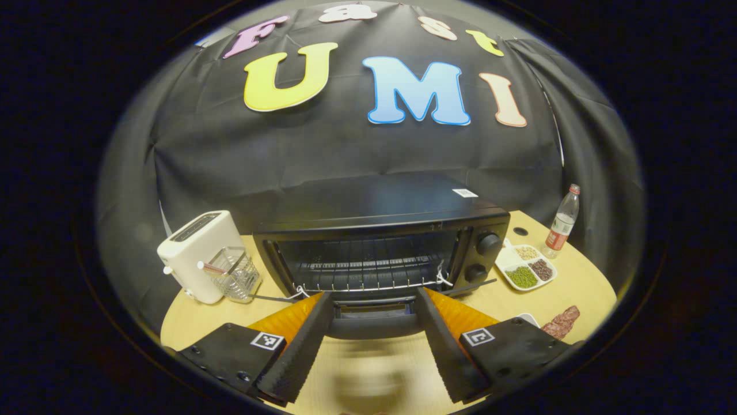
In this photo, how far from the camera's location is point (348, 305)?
0.144 m

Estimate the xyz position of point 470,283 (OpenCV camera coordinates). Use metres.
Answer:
(0.175, 0.141, 0.256)

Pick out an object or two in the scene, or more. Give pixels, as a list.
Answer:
- pale wooden counter [547,294]
- black metal electric oven [380,242]

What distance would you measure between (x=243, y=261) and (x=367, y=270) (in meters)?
0.266

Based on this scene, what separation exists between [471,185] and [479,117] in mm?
289

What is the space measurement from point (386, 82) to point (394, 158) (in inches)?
11.10

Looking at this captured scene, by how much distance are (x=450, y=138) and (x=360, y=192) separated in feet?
1.326

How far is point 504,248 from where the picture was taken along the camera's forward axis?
1.224 feet

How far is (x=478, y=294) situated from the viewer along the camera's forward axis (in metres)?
0.290

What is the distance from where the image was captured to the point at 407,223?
198 millimetres

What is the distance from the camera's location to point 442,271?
287 millimetres

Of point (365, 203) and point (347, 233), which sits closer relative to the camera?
point (347, 233)

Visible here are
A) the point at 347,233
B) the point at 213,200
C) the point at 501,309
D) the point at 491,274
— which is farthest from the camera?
the point at 213,200

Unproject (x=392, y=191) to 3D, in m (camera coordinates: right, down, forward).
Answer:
(0.043, -0.040, 0.321)

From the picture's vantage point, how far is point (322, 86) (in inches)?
16.22

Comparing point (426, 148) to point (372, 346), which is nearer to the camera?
point (372, 346)

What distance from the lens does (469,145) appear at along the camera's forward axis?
0.518 metres

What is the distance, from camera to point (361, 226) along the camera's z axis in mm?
197
